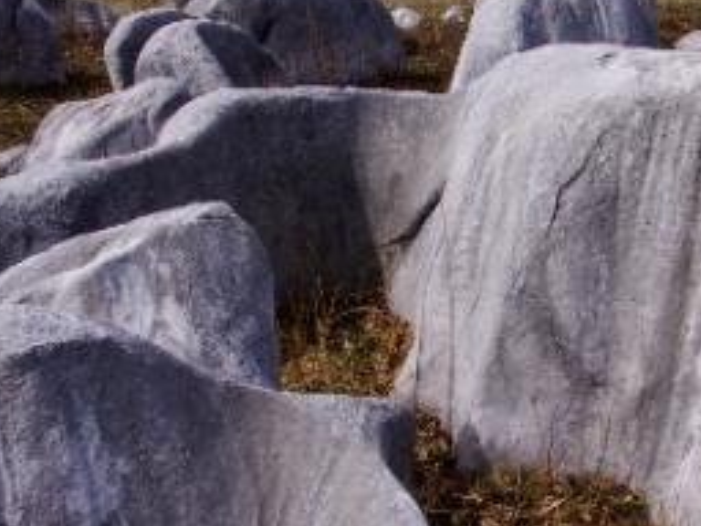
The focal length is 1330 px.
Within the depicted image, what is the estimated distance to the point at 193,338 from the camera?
16.5 ft

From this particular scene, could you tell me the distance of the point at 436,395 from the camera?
18.9 ft

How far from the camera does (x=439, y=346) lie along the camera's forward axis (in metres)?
5.74

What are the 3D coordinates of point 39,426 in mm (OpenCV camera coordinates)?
(-838, 443, 3762)

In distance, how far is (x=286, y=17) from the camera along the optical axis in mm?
12628

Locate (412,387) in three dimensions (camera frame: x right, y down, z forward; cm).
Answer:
(28, 56, 595)

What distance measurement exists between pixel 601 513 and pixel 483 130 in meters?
1.74

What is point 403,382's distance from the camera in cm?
602

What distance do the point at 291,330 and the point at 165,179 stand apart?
3.19 ft

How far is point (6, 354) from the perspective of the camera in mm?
3758

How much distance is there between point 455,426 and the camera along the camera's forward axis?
18.2ft

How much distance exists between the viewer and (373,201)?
6.95 m

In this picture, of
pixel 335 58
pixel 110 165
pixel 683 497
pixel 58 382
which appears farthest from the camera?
pixel 335 58

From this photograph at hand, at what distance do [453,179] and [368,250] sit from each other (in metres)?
1.13

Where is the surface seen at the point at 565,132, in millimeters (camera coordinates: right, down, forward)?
(840, -510, 5147)

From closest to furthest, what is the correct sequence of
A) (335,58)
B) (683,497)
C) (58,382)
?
(58,382), (683,497), (335,58)

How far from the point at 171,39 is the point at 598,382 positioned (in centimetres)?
651

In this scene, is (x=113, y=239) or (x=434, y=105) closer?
(x=113, y=239)

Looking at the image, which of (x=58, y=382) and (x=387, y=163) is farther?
(x=387, y=163)

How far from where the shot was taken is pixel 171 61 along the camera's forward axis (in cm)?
1070

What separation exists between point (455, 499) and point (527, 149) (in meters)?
1.42

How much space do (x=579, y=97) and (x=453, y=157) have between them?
1.27 m

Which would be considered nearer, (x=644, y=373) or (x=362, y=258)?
(x=644, y=373)
